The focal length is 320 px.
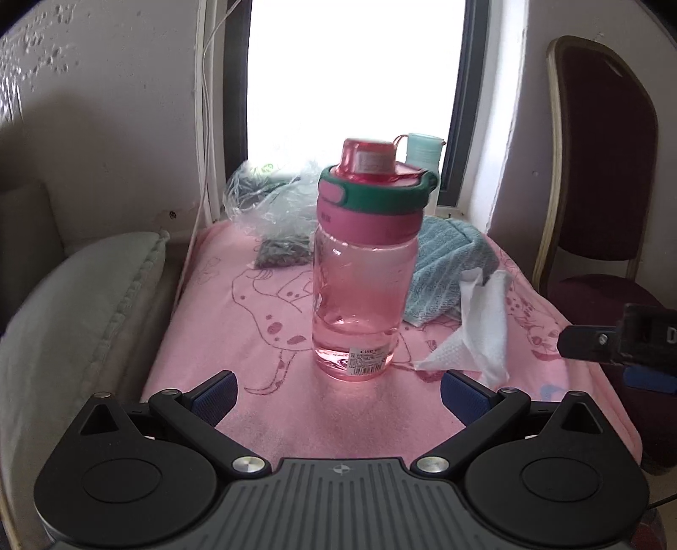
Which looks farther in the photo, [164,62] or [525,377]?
[164,62]

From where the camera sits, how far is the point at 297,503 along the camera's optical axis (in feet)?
0.16

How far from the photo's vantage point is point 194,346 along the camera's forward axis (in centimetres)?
27.8

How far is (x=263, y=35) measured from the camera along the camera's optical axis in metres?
0.44

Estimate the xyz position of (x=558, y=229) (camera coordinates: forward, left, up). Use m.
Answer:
(0.411, -0.345, 0.108)

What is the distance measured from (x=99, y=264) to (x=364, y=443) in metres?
0.37

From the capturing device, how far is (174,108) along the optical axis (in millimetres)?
376

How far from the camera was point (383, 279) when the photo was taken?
21.5cm

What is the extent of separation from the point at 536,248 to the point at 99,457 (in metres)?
0.66

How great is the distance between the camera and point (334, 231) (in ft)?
0.68

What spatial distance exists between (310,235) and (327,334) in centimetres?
16.4

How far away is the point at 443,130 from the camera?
574 millimetres

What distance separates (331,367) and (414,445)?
9.6 cm

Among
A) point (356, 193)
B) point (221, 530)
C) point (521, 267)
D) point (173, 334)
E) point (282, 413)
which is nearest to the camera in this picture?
point (221, 530)

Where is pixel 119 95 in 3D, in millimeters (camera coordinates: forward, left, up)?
(349, 377, 341)

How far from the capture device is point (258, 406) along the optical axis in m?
0.24

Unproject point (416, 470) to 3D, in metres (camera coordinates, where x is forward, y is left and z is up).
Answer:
(0.058, -0.016, -0.037)

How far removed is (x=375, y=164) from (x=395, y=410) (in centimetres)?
18.8

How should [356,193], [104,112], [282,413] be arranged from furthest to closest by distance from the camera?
[104,112], [282,413], [356,193]

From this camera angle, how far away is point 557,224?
1.337 ft

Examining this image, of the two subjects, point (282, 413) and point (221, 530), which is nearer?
point (221, 530)

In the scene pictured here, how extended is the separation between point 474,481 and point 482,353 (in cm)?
23.7

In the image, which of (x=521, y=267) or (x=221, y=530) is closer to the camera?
(x=221, y=530)
